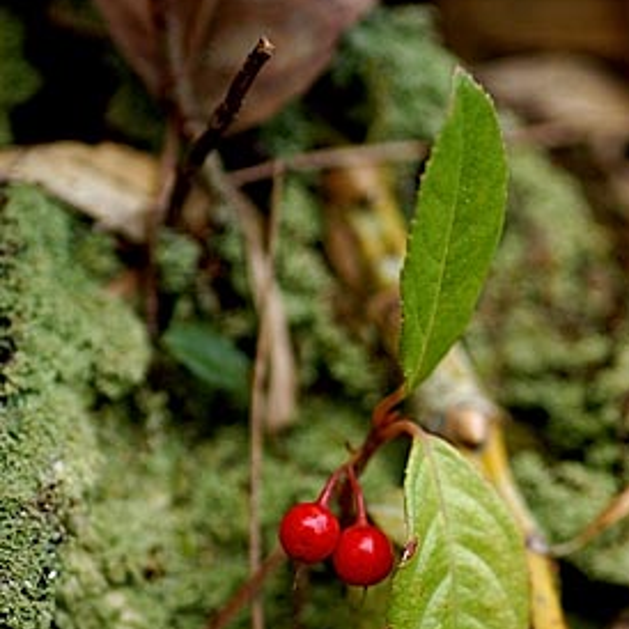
What's the distance between the thin twig at (x=258, y=506) and the pair of red berries at (x=338, y=542)?

3.0 centimetres.

What's the distance between pixel (x=127, y=28) and the small green plant at (x=437, y=476)?

8.7 centimetres.

What's the distance between pixel (x=134, y=191) and pixel (x=350, y=317)?

3.6 centimetres.

